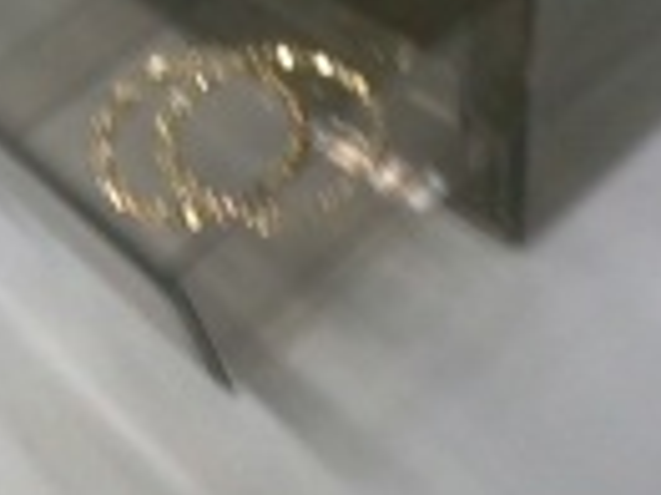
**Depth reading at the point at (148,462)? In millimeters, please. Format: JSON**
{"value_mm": 212}

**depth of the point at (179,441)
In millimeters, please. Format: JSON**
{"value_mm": 215}

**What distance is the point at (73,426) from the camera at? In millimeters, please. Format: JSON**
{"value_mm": 219}

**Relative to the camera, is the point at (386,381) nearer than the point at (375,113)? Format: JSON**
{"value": false}

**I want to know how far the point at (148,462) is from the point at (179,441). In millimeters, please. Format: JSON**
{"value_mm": 7}

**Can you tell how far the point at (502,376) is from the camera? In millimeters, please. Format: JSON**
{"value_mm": 216}

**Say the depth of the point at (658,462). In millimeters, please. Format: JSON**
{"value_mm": 202}

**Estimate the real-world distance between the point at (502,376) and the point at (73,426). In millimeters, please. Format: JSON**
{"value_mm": 86}

